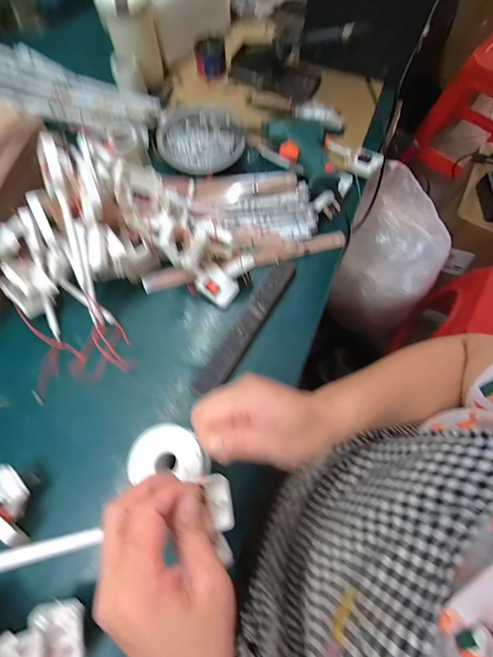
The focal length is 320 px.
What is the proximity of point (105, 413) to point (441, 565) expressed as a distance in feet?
1.101

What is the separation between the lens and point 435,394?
1.076 ft

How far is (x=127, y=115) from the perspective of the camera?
0.470m

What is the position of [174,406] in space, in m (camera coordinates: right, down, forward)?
(-0.084, 0.091, 0.374)

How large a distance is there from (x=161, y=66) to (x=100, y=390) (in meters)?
0.536

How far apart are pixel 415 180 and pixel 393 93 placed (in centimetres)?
22.8

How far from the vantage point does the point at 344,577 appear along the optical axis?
0.872 feet

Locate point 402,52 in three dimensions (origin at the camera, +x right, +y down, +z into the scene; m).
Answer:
(0.236, -0.418, 0.483)

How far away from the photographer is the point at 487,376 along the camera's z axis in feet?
0.964

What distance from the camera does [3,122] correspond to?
0.380m

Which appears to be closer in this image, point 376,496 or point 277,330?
point 376,496

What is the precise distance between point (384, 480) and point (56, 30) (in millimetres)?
902

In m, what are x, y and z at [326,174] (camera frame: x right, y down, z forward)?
(0.105, -0.203, 0.421)

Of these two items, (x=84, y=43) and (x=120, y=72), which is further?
(x=84, y=43)

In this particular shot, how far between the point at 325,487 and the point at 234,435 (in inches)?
8.79

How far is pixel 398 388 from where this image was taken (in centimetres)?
33.0

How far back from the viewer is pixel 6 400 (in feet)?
1.226

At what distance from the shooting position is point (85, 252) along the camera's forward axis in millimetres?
357

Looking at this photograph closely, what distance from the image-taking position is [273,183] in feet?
1.486

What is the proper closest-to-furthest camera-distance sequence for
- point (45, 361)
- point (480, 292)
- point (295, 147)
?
point (45, 361) → point (295, 147) → point (480, 292)

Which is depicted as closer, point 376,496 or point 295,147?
point 376,496

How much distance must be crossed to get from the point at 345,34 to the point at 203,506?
1.960 feet

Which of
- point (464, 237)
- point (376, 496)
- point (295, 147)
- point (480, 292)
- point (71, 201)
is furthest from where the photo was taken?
point (464, 237)
